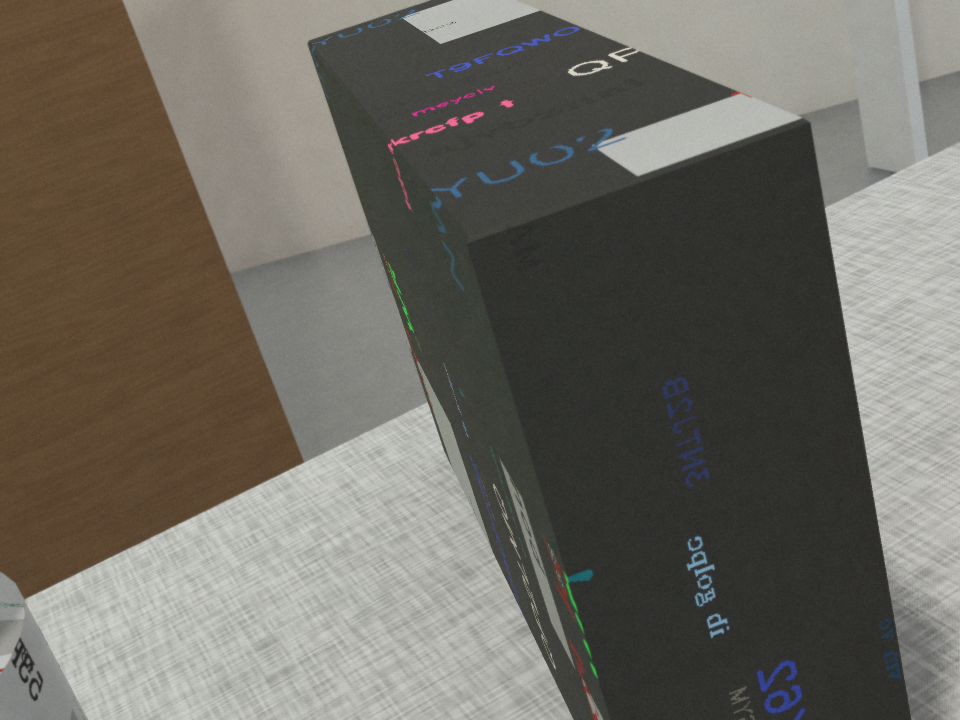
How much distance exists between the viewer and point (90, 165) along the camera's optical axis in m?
1.732

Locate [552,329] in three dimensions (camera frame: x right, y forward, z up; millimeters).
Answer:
(11, 198, 5)

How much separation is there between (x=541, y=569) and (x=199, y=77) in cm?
303.0

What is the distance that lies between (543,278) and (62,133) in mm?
1642

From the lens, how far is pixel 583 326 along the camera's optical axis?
19.9cm

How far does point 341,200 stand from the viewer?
325.3 cm

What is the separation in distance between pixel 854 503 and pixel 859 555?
0.011 metres

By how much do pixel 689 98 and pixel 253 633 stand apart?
233 millimetres

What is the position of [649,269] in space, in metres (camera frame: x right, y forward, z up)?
(0.027, 0.198, 0.014)

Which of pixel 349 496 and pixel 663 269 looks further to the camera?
pixel 349 496

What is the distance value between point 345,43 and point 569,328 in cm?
19.4

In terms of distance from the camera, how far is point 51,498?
183.7cm

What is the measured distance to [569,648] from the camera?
256mm

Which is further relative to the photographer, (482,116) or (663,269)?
(482,116)

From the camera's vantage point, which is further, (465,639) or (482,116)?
(465,639)

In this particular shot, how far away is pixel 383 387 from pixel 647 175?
2.259m

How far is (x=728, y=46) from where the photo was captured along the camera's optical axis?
122.65 inches

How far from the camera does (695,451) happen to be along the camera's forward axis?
21.2 cm

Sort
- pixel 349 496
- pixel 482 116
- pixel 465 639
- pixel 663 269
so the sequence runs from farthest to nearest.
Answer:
pixel 349 496, pixel 465 639, pixel 482 116, pixel 663 269

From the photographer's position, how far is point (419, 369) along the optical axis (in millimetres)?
420

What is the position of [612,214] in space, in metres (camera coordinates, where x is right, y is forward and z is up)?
(0.020, 0.193, 0.022)

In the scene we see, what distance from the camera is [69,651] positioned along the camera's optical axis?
1.322 ft

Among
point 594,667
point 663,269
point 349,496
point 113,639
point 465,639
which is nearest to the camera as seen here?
point 663,269
